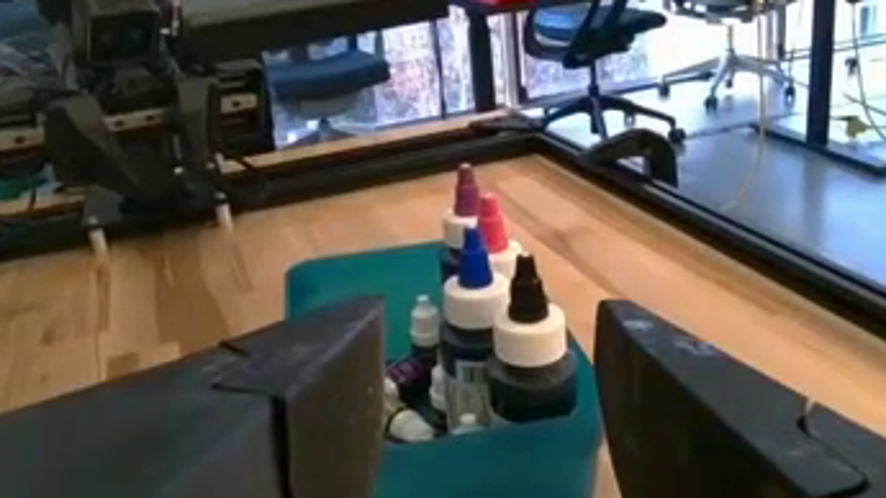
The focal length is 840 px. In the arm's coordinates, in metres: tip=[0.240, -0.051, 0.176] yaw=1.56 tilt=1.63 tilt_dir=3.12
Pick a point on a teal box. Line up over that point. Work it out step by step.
Teal box: at (484, 496)
Spot straight below the gripper: below the picture
Offset right in the picture ≈ -0.005 m
Offset up in the picture ≈ 0.166 m
Picture right, in the arm's axes = (cos(yaw), sin(yaw)) = (cos(1.56), sin(1.56)) = (0.011, 1.000)
Picture up, in the arm's axes = (-sin(yaw), cos(yaw)) = (-1.000, 0.011)
Move = offset right × picture right + offset up × picture up = -0.005 × (0.011, 1.000) + 0.166 × (-1.000, 0.011) = (-0.166, -0.003) m
New position = tip + move = (0.240, -0.051) + (-0.166, -0.003) = (0.074, -0.054) m
Length of the move = √((-0.166)² + (-0.003)²) = 0.166 m
Lined up before the move (within 0.02 m)? 0.166 ≥ 0.02, so no
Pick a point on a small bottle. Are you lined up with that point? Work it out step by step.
Small bottle: at (535, 365)
Spot straight below the gripper: below the picture
Offset right in the picture ≈ 0.020 m
Offset up in the picture ≈ 0.178 m
Picture right, in the arm's axes = (cos(yaw), sin(yaw)) = (cos(1.56), sin(1.56)) = (0.011, 1.000)
Picture up, in the arm's axes = (-sin(yaw), cos(yaw)) = (-1.000, 0.011)
Move = offset right × picture right + offset up × picture up = 0.020 × (0.011, 1.000) + 0.178 × (-1.000, 0.011) = (-0.178, 0.022) m
New position = tip + move = (0.240, -0.051) + (-0.178, 0.022) = (0.062, -0.029) m
Length of the move = √((-0.178)² + 0.022²) = 0.179 m
Lined up (within 0.02 m)? 0.179 ≥ 0.02, so no
